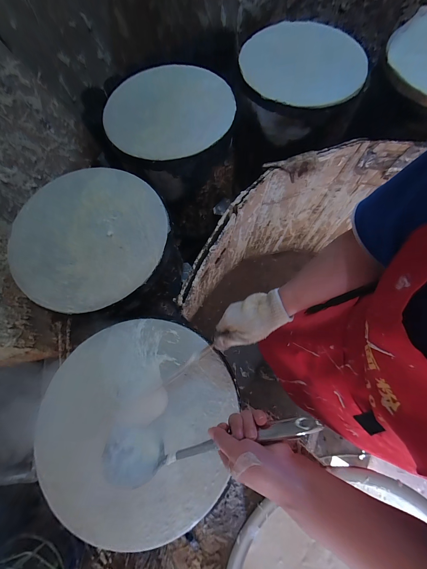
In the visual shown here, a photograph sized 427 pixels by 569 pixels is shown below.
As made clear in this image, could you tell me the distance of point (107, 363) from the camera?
471mm

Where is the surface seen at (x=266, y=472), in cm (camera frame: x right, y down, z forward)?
(5.6, 20.1, 24.6)

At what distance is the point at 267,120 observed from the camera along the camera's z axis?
2.525 ft

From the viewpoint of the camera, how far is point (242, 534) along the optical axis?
0.46 meters

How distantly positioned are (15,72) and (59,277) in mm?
942

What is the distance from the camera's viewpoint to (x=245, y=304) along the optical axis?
1.360 ft

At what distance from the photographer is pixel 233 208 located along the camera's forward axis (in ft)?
2.30

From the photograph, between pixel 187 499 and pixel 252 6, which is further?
pixel 252 6

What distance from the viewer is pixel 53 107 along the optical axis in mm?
996

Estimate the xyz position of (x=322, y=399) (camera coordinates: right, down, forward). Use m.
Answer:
(0.237, 0.249, 0.501)

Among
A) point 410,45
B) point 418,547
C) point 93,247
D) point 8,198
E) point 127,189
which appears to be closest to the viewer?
point 418,547

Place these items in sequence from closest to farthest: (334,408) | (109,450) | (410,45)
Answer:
(109,450) < (334,408) < (410,45)

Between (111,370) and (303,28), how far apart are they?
1.16 meters

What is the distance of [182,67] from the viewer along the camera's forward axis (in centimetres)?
75.4

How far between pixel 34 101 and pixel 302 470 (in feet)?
4.68

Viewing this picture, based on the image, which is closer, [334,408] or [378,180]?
[334,408]

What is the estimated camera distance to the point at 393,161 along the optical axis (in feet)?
2.63

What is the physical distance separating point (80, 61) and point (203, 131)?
97.1 centimetres

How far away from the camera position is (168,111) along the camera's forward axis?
70.6cm

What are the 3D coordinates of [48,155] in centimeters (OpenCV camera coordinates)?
(-71.6, -56.0, 102.7)

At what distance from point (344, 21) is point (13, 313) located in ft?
5.81

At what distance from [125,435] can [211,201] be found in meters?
0.76

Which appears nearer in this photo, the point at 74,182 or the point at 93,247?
the point at 93,247
